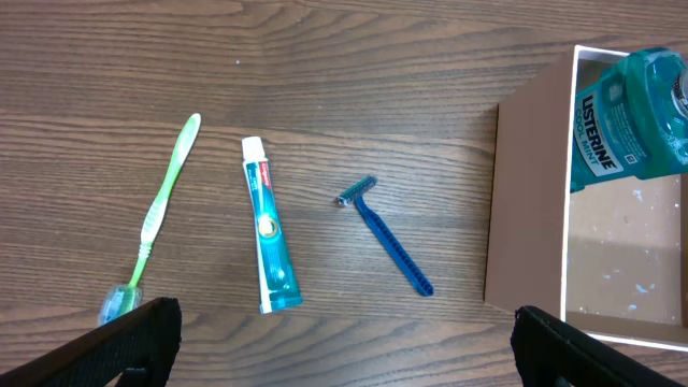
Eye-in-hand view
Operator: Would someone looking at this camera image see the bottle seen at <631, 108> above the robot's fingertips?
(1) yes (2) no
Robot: 1
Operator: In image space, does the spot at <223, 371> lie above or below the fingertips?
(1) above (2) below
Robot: 2
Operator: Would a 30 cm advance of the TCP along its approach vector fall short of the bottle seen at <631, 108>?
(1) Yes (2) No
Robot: 2
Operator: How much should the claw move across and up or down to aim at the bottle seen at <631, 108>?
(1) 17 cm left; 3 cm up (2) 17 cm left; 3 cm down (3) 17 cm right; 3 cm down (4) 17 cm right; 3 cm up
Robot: 4
